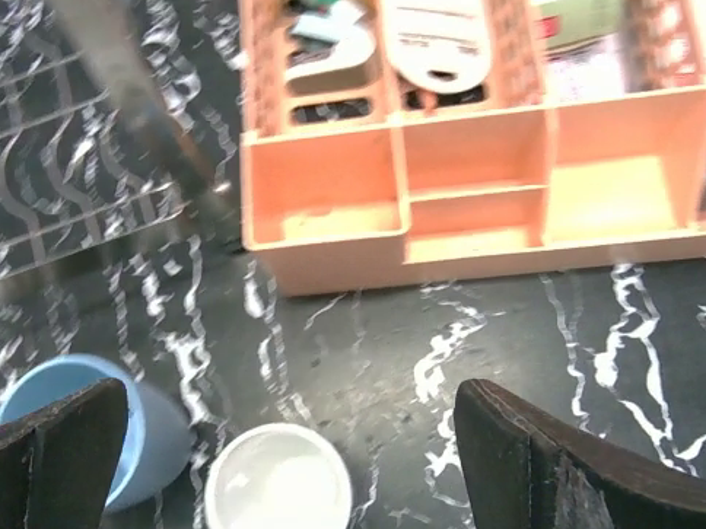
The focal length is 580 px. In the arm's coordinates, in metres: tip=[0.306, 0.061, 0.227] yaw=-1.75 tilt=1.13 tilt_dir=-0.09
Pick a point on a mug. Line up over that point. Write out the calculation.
Mug: pixel (161, 439)
Going straight down, the gripper lands at: (361, 434)
Error right in the image ~ -0.096 m
Error up in the image ~ -0.005 m
Image right, in the arm's axes = (cos(yaw), sin(yaw)) = (cos(-1.75), sin(-1.75)) = (-0.178, -0.984)
Image up, in the arm's axes = (-sin(yaw), cos(yaw)) = (0.984, -0.178)
Move = error right * image right + error up * image up = -0.096 * (-0.178, -0.984) + (-0.005) * (0.984, -0.178) = (0.012, 0.095) m
Target = tip + move = (0.306, 0.061) + (0.012, 0.095) = (0.318, 0.156) m
Distance to move = sqrt(0.012**2 + 0.095**2) = 0.096 m
Lined up before moving (within 0.02 m)? 0.096 >= 0.02, so no
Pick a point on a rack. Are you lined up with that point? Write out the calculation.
Rack: pixel (627, 172)
Going straight down, the gripper lands at: (361, 434)
Error right in the image ~ 0.167 m
Error up in the image ~ 0.151 m
Image right, in the arm's axes = (cos(yaw), sin(yaw)) = (cos(-1.75), sin(-1.75)) = (-0.178, -0.984)
Image up, in the arm's axes = (-sin(yaw), cos(yaw)) = (0.984, -0.178)
Move = error right * image right + error up * image up = 0.167 * (-0.178, -0.984) + 0.151 * (0.984, -0.178) = (0.119, -0.191) m
Target = tip + move = (0.306, 0.061) + (0.119, -0.191) = (0.425, -0.130) m
Distance to move = sqrt(0.119**2 + (-0.191)**2) = 0.225 m
Lined up (within 0.02 m)? 0.225 >= 0.02, so no
